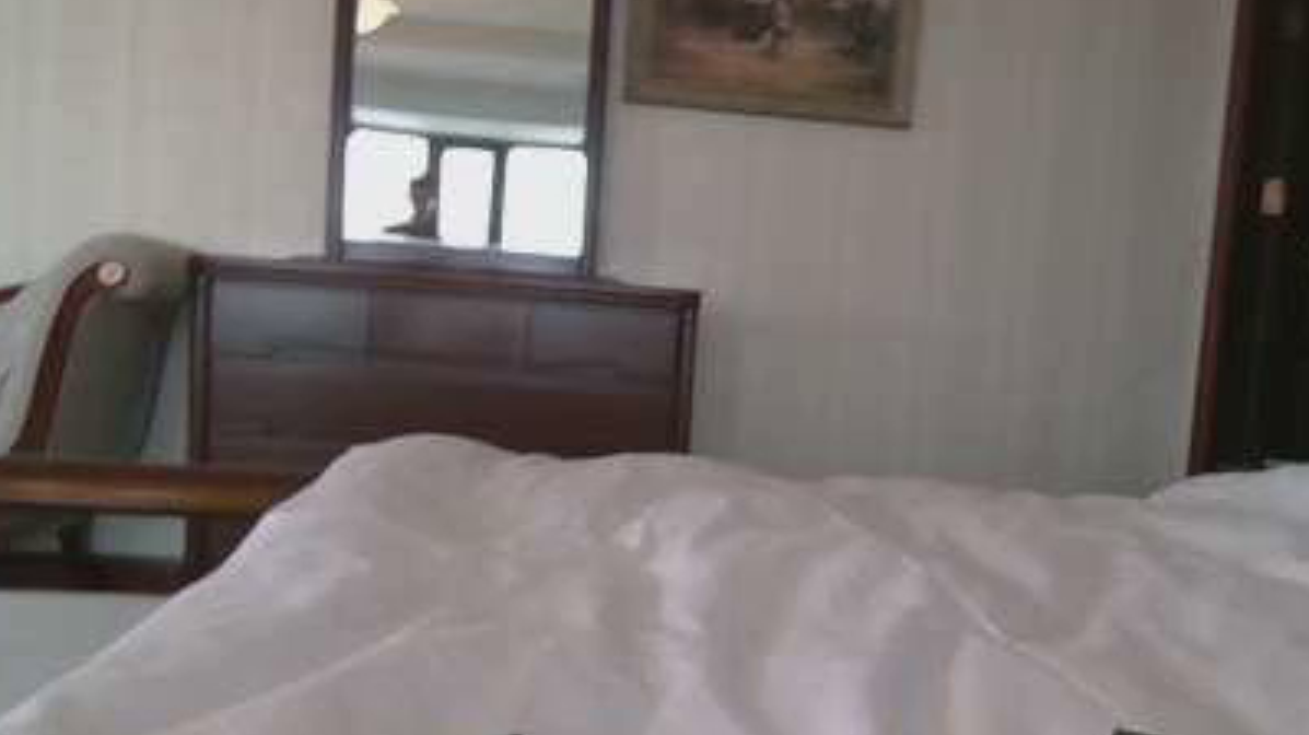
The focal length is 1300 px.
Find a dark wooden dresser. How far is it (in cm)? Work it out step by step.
Position in the image: (319, 356)
Opposite edges: (191, 364), (690, 364)
Size in pixels = 690 - 191 = 499 px
Real size: about 113.2 cm
Depth = focal length * real size / size in pixels = 1300 * 113.2 / 499 = 294.9 cm
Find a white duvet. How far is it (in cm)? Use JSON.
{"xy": [756, 674], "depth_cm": 65.4}
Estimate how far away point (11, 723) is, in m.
0.435
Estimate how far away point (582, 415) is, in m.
3.059
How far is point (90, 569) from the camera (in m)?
3.252
